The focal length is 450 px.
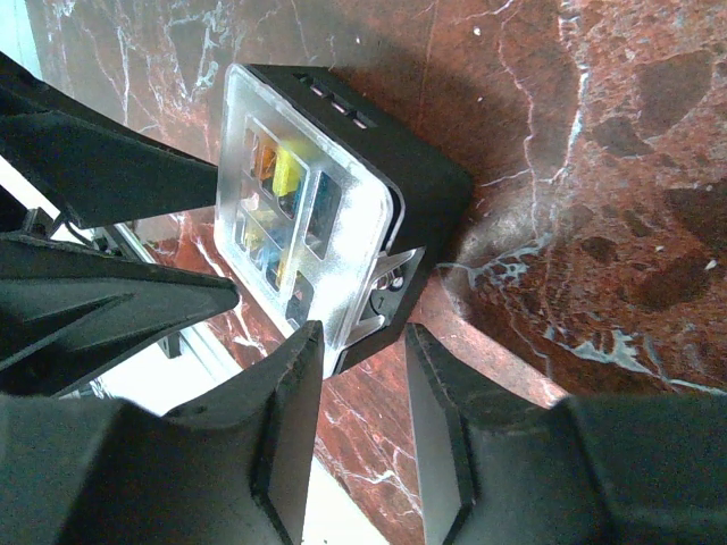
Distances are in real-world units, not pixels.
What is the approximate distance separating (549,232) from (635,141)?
0.101 feet

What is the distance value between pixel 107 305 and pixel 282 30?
128 millimetres

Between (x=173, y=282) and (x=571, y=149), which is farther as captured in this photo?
(x=173, y=282)

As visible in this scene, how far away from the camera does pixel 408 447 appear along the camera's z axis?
0.656 feet

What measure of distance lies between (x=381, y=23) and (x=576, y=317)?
0.363 ft

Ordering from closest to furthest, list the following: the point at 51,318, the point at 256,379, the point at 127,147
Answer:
1. the point at 256,379
2. the point at 51,318
3. the point at 127,147

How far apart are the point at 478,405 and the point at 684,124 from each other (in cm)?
7.6

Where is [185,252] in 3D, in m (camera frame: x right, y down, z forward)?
(-0.137, -0.018, 0.337)

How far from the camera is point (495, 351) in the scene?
0.489 ft

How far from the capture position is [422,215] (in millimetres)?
125

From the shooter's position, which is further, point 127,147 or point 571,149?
point 127,147

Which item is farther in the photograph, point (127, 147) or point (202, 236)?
point (202, 236)

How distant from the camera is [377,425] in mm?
212

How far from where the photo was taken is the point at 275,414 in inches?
3.14

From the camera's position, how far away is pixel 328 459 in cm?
26.0

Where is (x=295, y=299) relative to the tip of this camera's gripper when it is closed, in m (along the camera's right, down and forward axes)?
(-0.020, -0.010, 0.012)

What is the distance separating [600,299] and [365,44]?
112 millimetres

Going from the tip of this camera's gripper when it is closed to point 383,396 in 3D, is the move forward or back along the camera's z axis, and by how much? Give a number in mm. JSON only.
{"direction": "forward", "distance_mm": 54}

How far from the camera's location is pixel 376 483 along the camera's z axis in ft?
0.750

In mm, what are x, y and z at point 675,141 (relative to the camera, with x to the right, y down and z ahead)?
(68, -30, 97)

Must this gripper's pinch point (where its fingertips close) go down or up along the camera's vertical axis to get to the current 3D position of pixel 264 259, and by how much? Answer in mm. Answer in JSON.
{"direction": "up", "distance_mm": 24}

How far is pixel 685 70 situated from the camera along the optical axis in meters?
0.092

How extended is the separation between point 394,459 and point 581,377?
0.363 feet

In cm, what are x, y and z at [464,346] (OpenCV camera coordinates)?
(3.5, 2.5, 15.9)

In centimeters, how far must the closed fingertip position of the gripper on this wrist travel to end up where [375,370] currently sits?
5.9

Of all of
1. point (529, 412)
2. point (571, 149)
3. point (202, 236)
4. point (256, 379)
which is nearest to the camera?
point (529, 412)

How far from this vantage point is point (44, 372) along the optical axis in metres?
0.151
